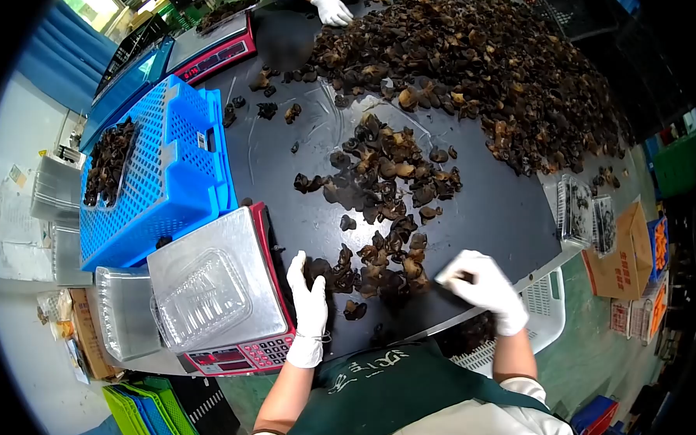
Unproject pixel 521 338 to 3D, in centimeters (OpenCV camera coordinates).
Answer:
(26.4, 18.2, 25.6)

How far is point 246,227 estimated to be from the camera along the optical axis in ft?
1.204

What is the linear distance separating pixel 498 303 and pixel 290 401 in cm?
34.4

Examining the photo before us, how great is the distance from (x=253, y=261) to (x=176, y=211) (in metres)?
0.205

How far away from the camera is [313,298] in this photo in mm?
345

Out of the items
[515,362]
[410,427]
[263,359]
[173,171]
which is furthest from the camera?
[263,359]

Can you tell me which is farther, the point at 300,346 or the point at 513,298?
the point at 300,346

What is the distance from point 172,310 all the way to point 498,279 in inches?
22.28

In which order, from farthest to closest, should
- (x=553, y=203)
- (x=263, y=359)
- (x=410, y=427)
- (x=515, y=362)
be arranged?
(x=553, y=203), (x=263, y=359), (x=515, y=362), (x=410, y=427)

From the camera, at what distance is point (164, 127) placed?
355 millimetres

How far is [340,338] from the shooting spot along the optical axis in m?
0.422

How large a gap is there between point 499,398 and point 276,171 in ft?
1.827

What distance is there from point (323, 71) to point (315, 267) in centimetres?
46.1

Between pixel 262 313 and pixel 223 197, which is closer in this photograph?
pixel 262 313

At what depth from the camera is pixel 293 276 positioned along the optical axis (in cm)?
38.2

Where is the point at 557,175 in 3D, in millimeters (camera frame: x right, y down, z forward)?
(537, -111, 427)

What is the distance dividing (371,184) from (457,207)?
181mm

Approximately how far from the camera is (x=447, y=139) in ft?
1.531

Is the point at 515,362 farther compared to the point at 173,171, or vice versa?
the point at 173,171

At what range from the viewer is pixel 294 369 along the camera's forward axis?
1.003 ft

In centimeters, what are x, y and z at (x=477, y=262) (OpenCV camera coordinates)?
(18.6, 6.4, 30.3)

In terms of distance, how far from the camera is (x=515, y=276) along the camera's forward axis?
1.335ft

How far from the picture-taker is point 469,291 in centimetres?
28.3
